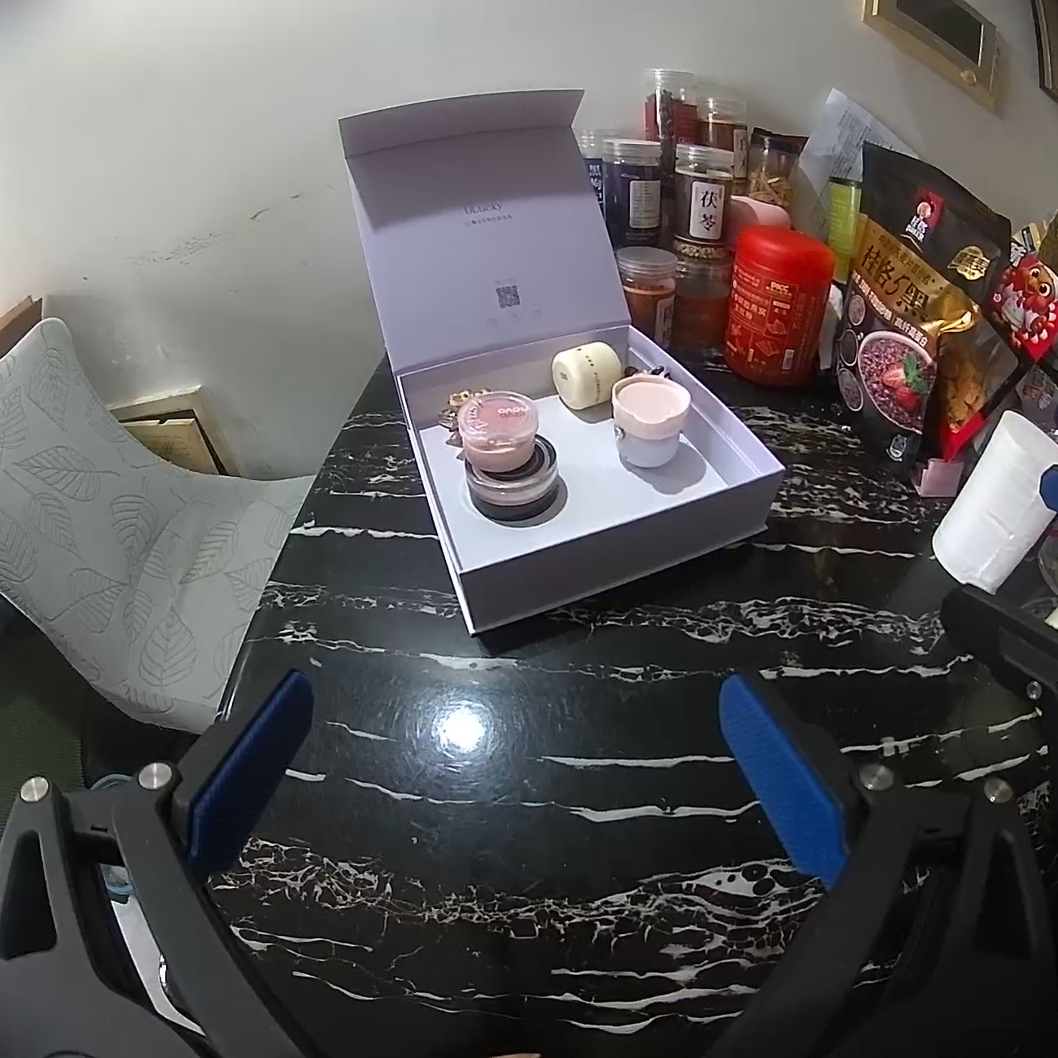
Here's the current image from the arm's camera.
### The pink blush compact and the lavender gift box: which is further from the camera?
the pink blush compact

### Which is further into the scene, the dark jar near (514, 488) or the black marble table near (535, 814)?
the dark jar

### What's the grasp width for the pink-lidded pot?
About 5.3 cm, judging by the image.

